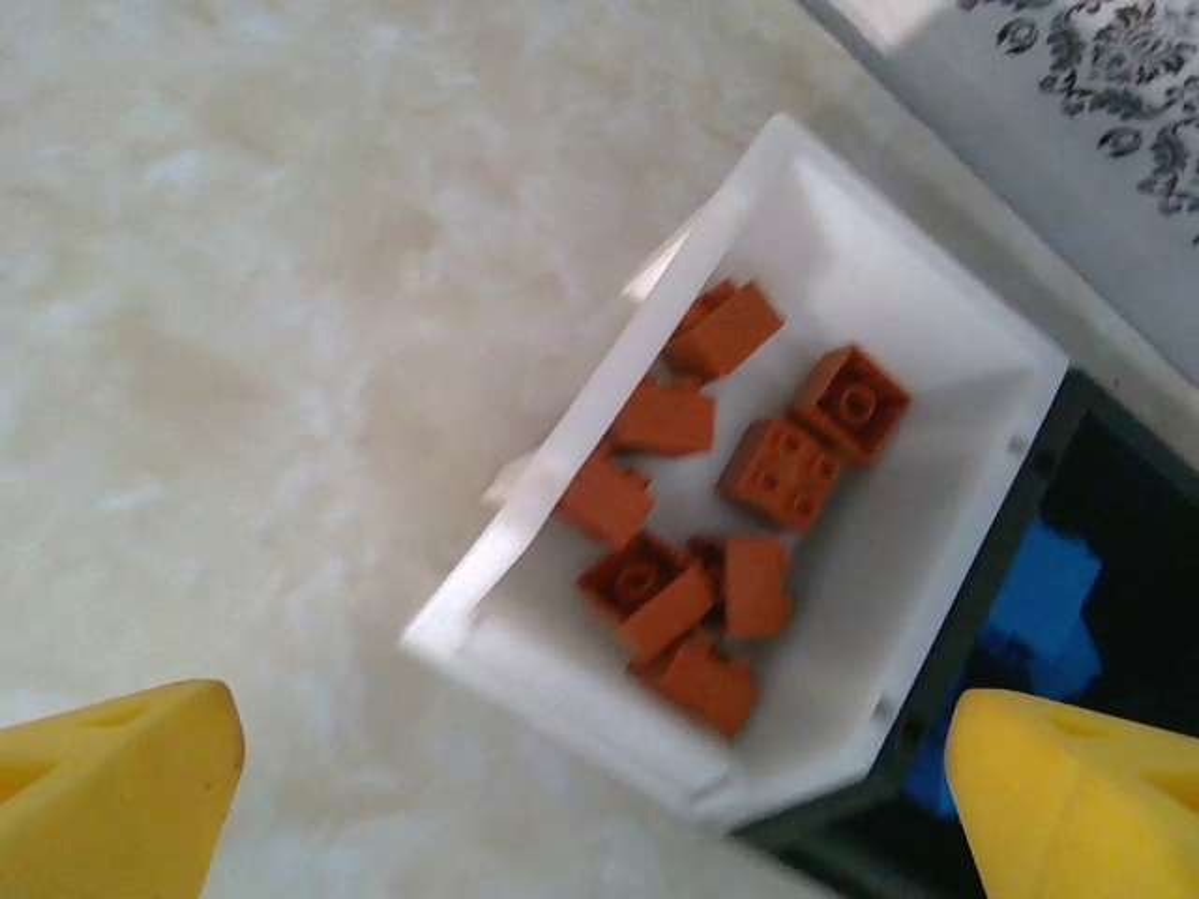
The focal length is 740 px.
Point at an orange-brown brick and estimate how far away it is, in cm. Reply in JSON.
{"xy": [847, 397], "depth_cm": 27.2}
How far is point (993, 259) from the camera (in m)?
0.320
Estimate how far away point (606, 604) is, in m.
0.235
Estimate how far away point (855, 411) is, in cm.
27.1
